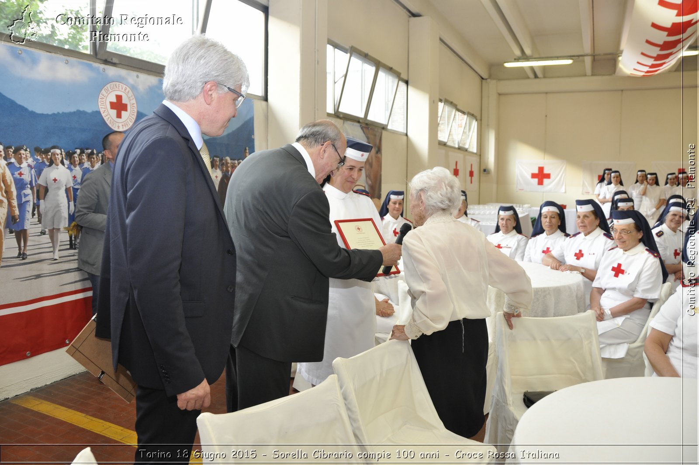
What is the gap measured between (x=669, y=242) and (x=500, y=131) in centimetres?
1084

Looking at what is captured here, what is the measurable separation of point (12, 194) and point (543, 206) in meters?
4.68

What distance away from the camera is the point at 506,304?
2449 millimetres

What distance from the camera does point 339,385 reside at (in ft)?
5.66

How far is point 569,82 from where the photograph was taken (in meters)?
14.9

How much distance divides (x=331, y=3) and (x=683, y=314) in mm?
5938

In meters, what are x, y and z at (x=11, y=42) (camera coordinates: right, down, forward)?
(-2.13, -1.20, 3.24)

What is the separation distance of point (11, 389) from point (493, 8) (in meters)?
9.20

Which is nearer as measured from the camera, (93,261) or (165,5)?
(93,261)

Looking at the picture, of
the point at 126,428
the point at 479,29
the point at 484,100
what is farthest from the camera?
the point at 484,100

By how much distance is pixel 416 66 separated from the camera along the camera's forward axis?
9781 mm

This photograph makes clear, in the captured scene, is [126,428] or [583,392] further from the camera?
[126,428]

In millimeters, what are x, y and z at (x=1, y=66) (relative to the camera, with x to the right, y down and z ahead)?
(-2159, -1029, 3189)

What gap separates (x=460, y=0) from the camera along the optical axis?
986 cm

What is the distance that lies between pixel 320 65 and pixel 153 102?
243cm

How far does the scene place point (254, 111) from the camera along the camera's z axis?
18.7ft

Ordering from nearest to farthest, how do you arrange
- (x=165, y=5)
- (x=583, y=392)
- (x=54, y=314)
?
(x=583, y=392), (x=54, y=314), (x=165, y=5)

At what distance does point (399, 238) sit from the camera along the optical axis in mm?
3006

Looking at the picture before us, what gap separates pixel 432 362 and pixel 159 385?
1192 millimetres

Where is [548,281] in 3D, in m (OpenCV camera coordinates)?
(1.56, 0.38, 4.02)

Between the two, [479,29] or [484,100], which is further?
[484,100]

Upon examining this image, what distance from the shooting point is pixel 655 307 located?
136 inches

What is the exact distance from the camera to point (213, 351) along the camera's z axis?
158cm
